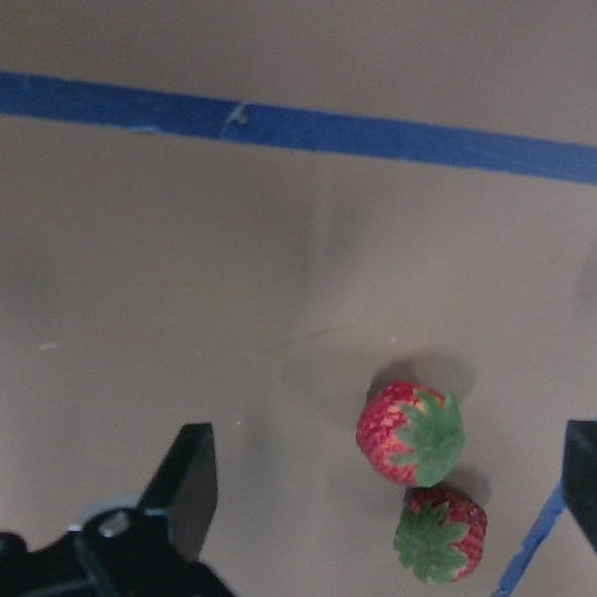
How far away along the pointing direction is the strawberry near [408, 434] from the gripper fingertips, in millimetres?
7
